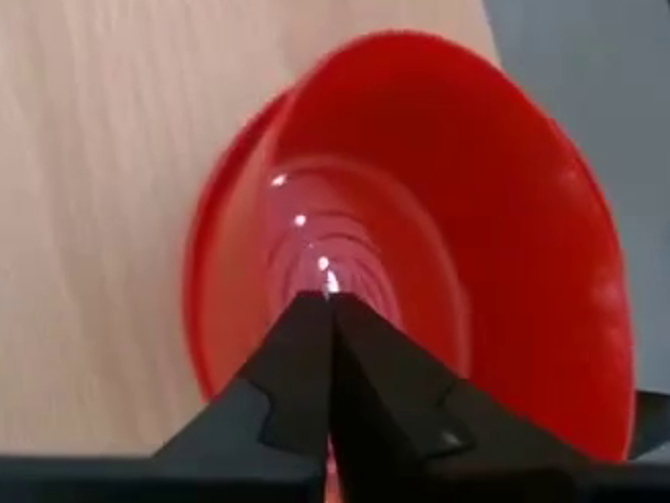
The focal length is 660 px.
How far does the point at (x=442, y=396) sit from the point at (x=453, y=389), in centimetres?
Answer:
Roughly 0.2 centimetres
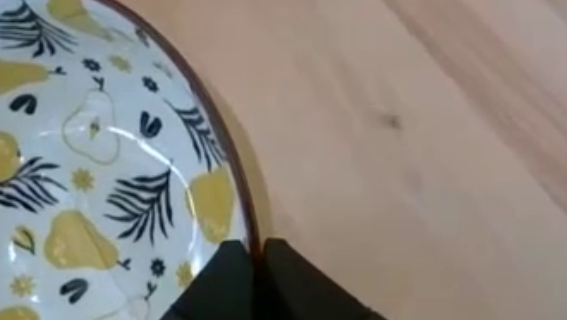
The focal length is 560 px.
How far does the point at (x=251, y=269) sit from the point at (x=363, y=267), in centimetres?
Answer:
Roughly 16.2 centimetres
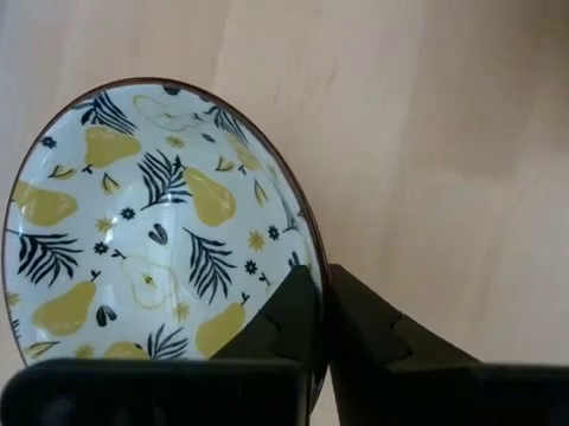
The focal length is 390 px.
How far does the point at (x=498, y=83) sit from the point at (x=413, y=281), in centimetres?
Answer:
Roughly 9.2 centimetres
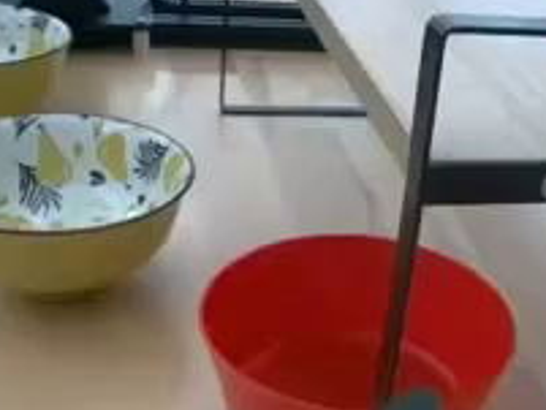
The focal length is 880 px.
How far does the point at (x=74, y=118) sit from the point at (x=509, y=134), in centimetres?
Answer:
Roughly 27.9 centimetres
